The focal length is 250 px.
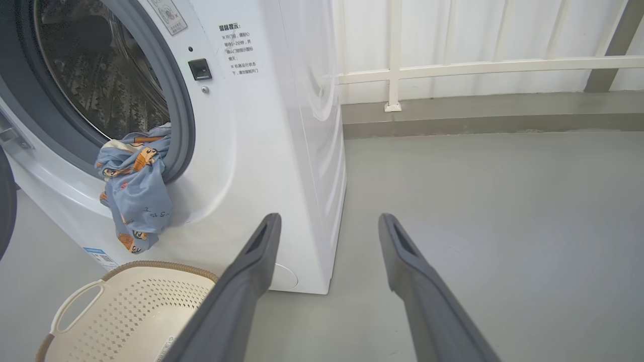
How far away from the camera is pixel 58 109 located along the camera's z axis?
1.346ft

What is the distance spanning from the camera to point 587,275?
18.22 inches

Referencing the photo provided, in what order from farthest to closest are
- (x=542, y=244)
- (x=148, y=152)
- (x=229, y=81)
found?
(x=542, y=244) > (x=148, y=152) > (x=229, y=81)

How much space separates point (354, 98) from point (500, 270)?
88.1cm

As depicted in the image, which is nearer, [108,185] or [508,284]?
[108,185]

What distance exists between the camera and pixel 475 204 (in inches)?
26.13

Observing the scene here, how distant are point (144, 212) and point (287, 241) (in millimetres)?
223

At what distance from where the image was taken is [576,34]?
34.16 inches

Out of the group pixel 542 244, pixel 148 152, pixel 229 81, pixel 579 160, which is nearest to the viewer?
pixel 229 81

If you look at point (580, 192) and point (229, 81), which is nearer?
point (229, 81)

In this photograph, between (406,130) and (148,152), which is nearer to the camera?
(148,152)

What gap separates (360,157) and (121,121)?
0.73 meters

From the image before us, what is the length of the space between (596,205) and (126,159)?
1.04 metres

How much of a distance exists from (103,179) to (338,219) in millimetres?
487

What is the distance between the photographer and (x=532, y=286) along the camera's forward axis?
0.47m

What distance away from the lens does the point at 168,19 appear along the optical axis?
25.0 centimetres

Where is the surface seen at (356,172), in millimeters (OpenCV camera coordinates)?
(127, -27, 863)

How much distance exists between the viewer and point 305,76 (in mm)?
341

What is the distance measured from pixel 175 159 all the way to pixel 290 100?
0.677 ft

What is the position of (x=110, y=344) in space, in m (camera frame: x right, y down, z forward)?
(-0.420, 0.329, 0.470)

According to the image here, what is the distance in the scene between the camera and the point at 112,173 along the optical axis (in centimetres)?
37.4

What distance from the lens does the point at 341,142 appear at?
676mm

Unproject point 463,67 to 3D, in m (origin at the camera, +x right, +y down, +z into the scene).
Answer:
(0.549, -0.438, 0.933)
